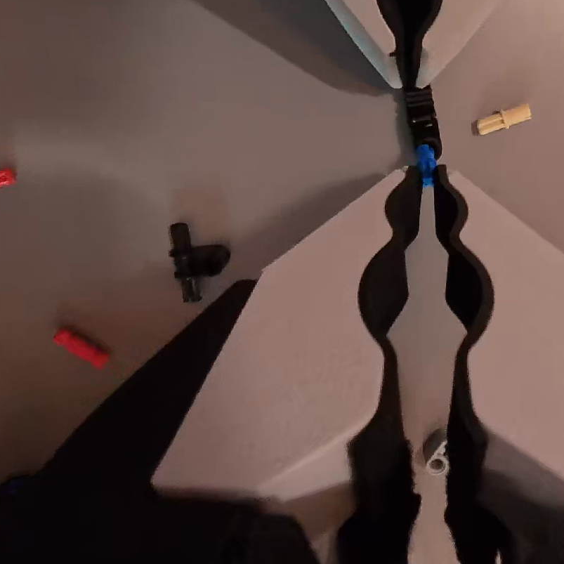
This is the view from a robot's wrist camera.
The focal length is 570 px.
Input: which is nearer, the spot at pixel (x=498, y=34) or the spot at pixel (x=511, y=552)
Output: spot at pixel (x=498, y=34)
Input: Which of these is closer to the viewer: the spot at pixel (x=329, y=491) or the spot at pixel (x=56, y=442)?
Output: spot at pixel (x=329, y=491)
Input: Depth of the spot at pixel (x=385, y=162) from the viewer, in centimeters? Just the number.
Output: 16.3
Input: depth from camera for the spot at pixel (x=496, y=421)
(Unit: centimeters) Just the number.
Output: 6.9
Input: How much distance lies between the spot at pixel (x=56, y=442) and the spot at pixel (x=511, y=552), point to point, in centimeters? Just the number.
Output: 16.0
